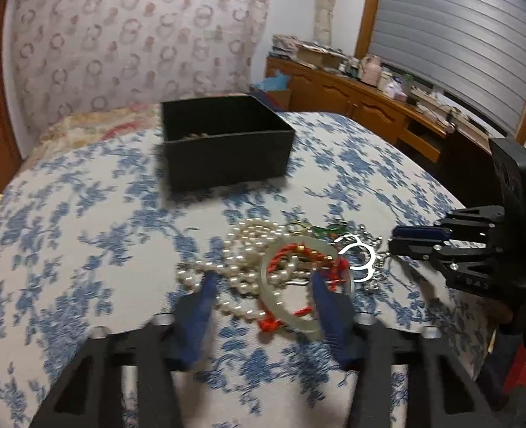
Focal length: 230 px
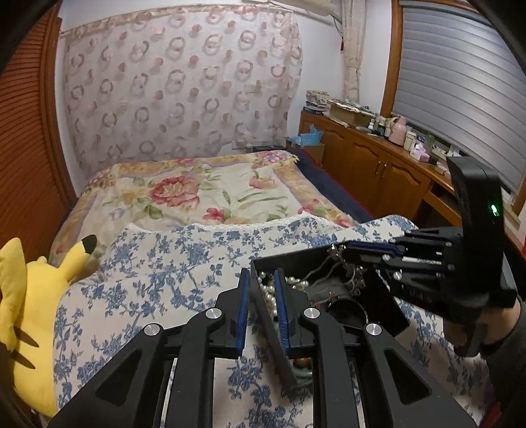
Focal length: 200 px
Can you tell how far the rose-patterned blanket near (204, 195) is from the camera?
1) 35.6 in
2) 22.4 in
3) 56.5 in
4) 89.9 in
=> 1) 35.6 in
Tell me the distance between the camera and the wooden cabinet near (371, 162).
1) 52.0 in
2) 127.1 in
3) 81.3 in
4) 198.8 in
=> 1) 52.0 in
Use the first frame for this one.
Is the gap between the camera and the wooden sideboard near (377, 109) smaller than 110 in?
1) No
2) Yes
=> 2) Yes
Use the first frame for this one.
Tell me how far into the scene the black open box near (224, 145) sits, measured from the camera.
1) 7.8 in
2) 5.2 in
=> 1) 7.8 in
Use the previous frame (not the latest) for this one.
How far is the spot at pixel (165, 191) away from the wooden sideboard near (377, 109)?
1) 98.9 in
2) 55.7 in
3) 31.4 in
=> 2) 55.7 in
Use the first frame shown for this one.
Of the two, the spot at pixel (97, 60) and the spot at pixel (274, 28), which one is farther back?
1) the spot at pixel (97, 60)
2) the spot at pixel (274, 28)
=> 2) the spot at pixel (274, 28)
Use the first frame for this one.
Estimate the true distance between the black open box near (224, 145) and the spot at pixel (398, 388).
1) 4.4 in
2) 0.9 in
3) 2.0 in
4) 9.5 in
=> 4) 9.5 in
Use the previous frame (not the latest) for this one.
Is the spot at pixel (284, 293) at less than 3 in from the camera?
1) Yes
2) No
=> 2) No
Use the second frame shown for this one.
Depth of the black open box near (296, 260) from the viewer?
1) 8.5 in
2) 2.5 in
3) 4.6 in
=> 1) 8.5 in
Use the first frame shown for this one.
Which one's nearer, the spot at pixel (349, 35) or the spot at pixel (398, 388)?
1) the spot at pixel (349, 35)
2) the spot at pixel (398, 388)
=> 2) the spot at pixel (398, 388)
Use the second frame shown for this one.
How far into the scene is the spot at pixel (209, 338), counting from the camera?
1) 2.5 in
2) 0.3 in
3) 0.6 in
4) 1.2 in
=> 1) 2.5 in
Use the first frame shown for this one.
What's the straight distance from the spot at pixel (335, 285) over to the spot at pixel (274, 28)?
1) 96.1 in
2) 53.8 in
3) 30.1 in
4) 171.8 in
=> 1) 96.1 in
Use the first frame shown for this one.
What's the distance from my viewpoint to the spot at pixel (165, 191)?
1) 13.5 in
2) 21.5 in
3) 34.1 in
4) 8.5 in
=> 4) 8.5 in
